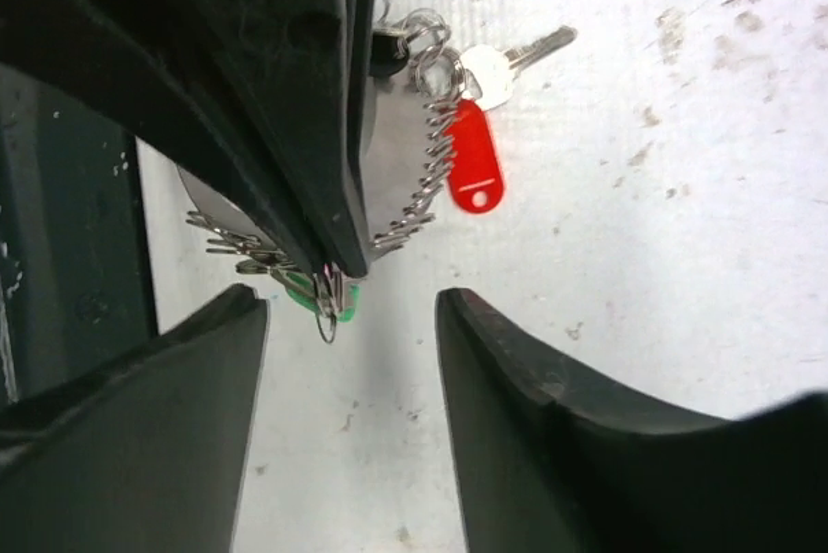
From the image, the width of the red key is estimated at 1.9 cm.
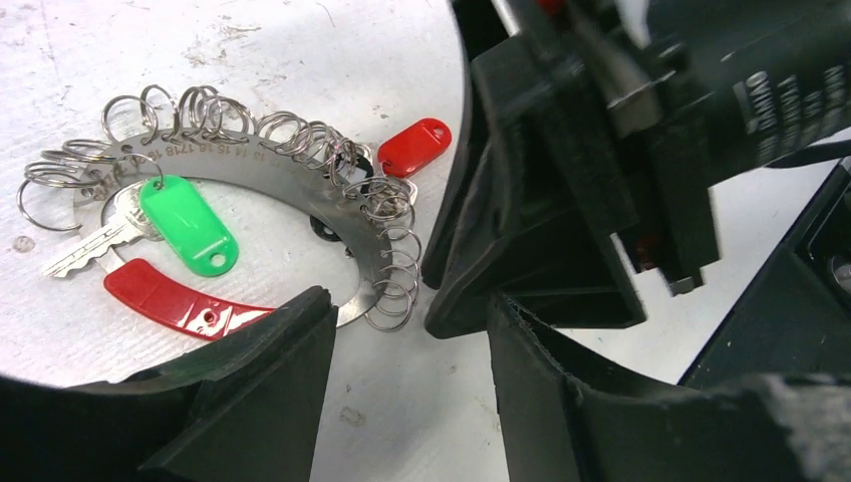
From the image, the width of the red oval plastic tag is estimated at 2.3 cm.
